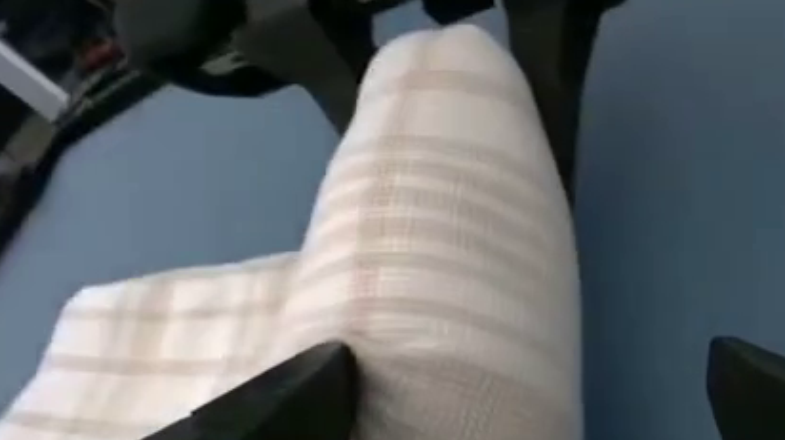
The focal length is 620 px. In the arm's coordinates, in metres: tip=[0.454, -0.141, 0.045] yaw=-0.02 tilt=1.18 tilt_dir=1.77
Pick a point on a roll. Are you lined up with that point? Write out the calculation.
Roll: at (462, 300)
Spot straight below the gripper: (543, 377)
Error right in the image ≈ -0.009 m
Error up in the image ≈ 0.011 m
Image right, in the arm's axes = (cos(yaw), sin(yaw)) = (cos(-0.02), sin(-0.02)) = (1.000, -0.020)
Image up, in the arm's axes = (-sin(yaw), cos(yaw)) = (0.020, 1.000)
Move = error right × image right + error up × image up = -0.009 × (1.000, -0.020) + 0.011 × (0.020, 1.000) = (-0.009, 0.011) m
Goal = tip + move = (0.454, -0.141) + (-0.009, 0.011) = (0.445, -0.130) m
Length of the move = √((-0.009)² + 0.011²) = 0.014 m
Lined up (within 0.02 m)? 0.014 < 0.02, so yes
